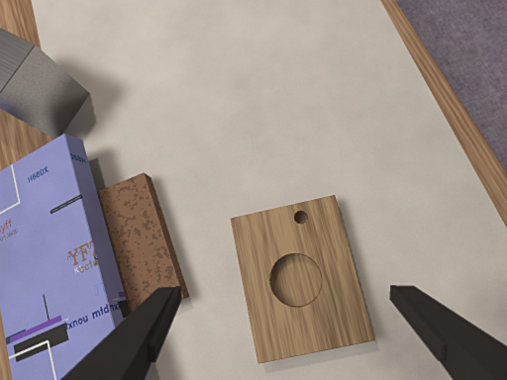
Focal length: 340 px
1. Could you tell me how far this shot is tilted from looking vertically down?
Roughly 15 degrees
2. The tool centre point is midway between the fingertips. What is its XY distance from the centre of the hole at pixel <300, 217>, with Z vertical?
Roughly 4.1 cm
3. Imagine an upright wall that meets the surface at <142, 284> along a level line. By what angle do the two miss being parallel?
Roughly 90 degrees
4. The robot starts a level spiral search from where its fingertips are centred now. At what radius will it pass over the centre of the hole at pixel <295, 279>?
Roughly 0.5 cm
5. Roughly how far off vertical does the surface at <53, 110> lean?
Roughly 0 degrees
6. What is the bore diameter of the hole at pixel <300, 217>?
Roughly 0.9 cm
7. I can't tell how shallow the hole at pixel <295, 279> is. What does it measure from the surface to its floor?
Roughly 0.9 cm
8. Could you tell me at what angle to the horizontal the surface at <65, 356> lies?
Roughly 12 degrees
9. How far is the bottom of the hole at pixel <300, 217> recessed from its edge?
Roughly 0.9 cm
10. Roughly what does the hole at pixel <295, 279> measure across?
Roughly 3.2 cm
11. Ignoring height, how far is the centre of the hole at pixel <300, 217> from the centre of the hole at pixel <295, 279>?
Roughly 3.8 cm
